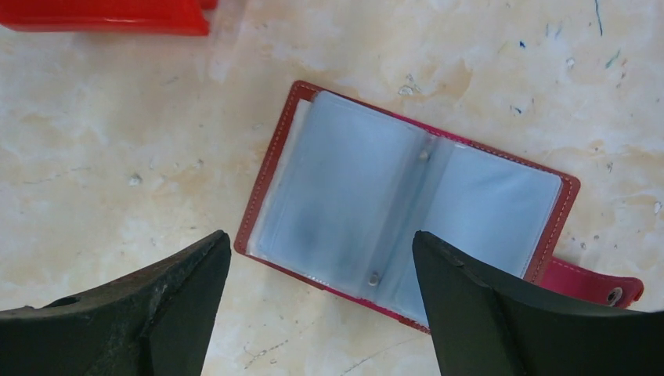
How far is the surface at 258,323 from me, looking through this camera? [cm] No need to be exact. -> About 20 cm from the camera.
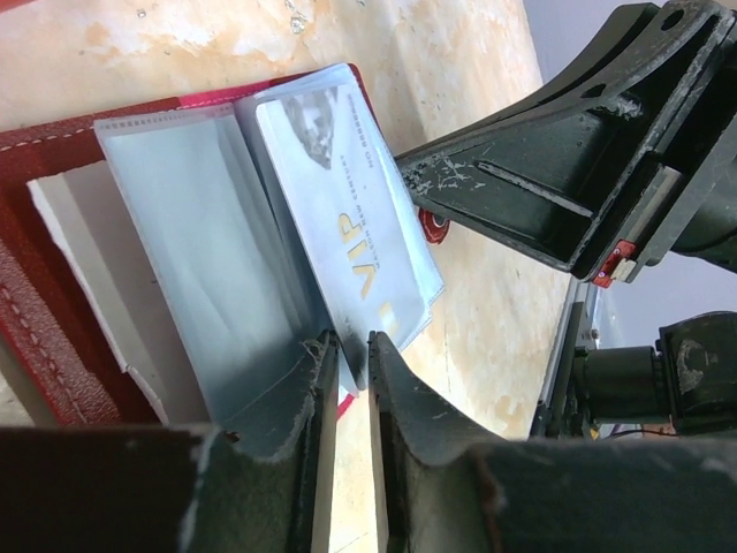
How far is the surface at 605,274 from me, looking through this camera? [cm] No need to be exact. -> About 19 cm from the camera.
